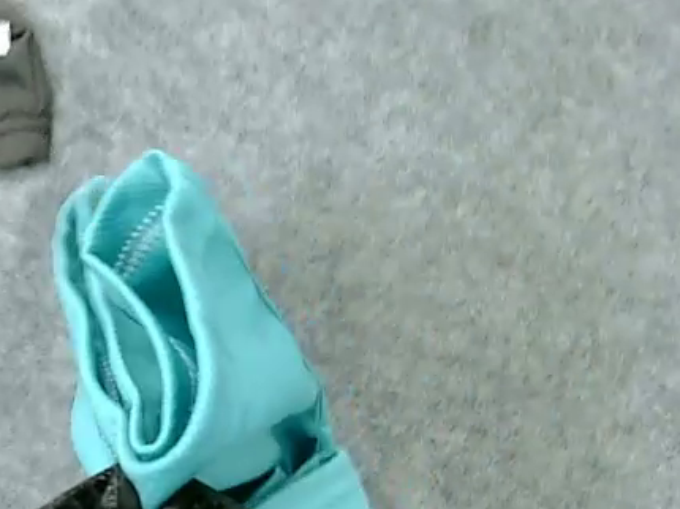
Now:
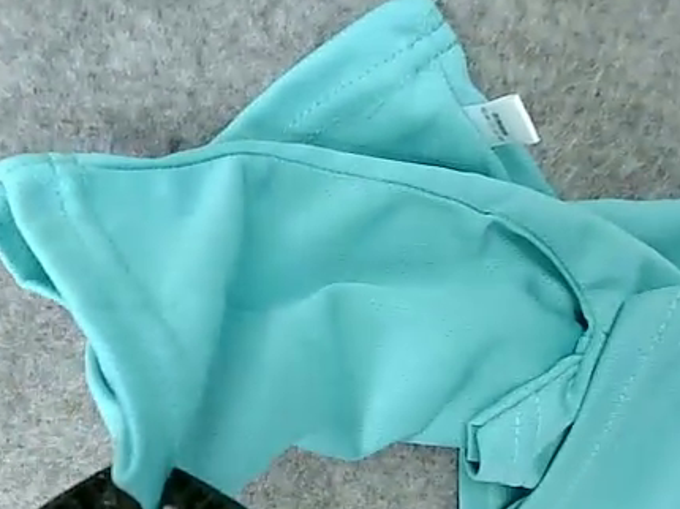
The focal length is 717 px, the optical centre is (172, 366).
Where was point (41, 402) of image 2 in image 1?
out of view
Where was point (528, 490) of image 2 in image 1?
out of view
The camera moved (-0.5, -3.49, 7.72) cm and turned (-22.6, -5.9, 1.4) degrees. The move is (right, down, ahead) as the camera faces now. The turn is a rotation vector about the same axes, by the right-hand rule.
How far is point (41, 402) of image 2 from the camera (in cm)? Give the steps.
Same point in image 1: out of view, so can't triangulate
Depth ~ 22.2 cm
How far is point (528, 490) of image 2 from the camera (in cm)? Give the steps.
Same point in image 1: out of view, so can't triangulate
Depth ~ 20.7 cm
